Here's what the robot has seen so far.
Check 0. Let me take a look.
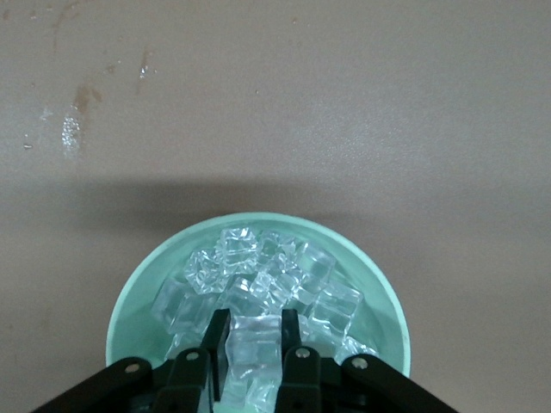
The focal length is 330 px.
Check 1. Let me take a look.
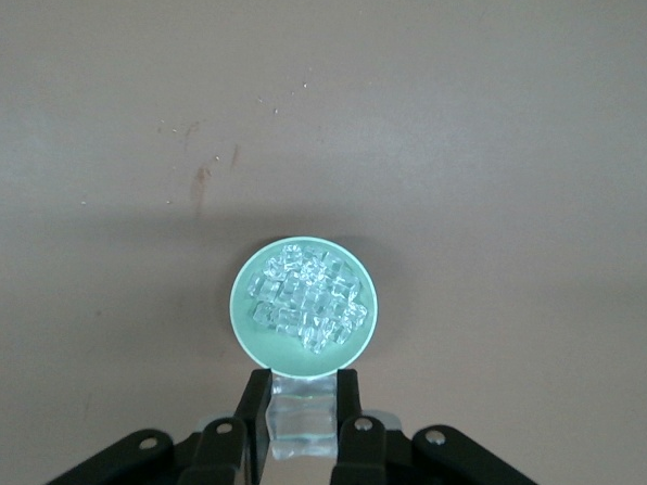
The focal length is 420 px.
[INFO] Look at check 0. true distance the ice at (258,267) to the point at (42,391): 163 millimetres.
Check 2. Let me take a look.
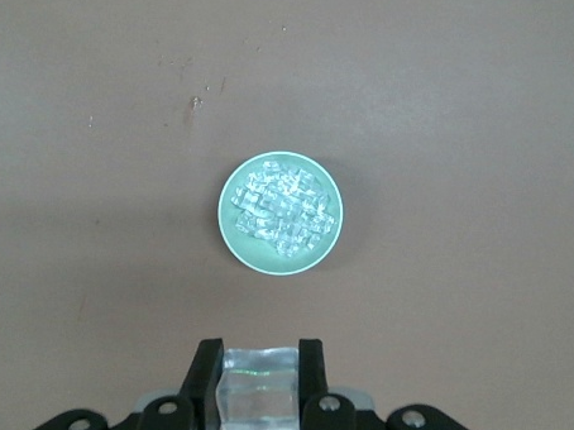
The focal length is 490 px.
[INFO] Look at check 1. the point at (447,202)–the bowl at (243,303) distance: 224 millimetres.
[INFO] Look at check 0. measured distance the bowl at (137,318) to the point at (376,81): 177 millimetres.
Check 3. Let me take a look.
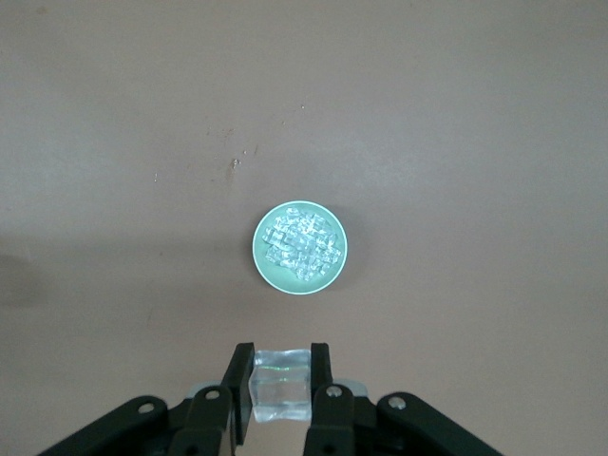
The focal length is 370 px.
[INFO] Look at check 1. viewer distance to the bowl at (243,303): 398 millimetres.
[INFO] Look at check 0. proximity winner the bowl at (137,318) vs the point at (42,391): The bowl at (137,318).
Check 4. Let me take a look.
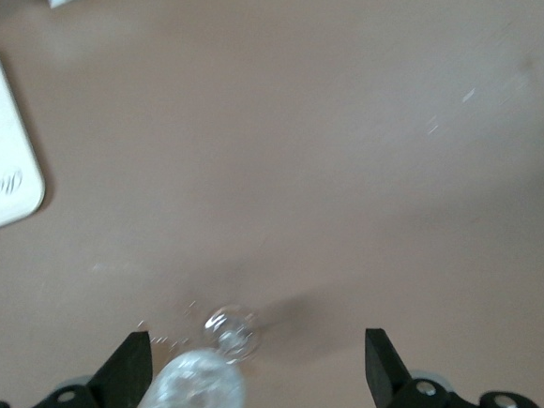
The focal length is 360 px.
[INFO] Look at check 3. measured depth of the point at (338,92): 553 millimetres.
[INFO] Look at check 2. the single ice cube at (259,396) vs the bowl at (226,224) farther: The bowl.
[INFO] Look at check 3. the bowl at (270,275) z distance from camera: 545 millimetres.
